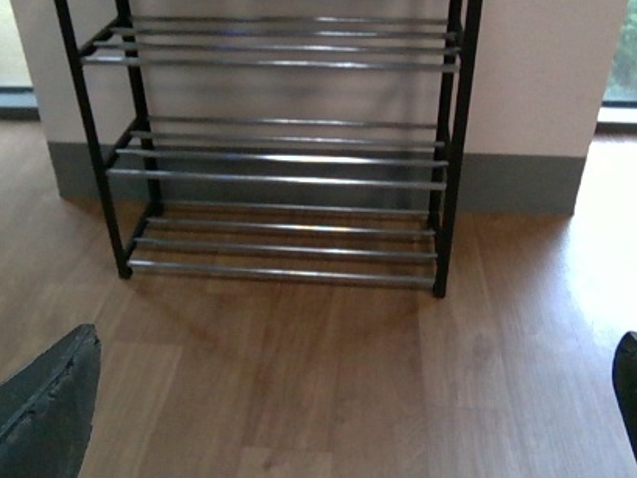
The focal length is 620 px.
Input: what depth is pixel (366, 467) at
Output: 712 millimetres.
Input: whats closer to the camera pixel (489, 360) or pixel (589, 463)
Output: Pixel (589, 463).
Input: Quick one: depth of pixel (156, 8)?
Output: 924 millimetres.
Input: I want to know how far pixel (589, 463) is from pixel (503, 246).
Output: 409 millimetres.
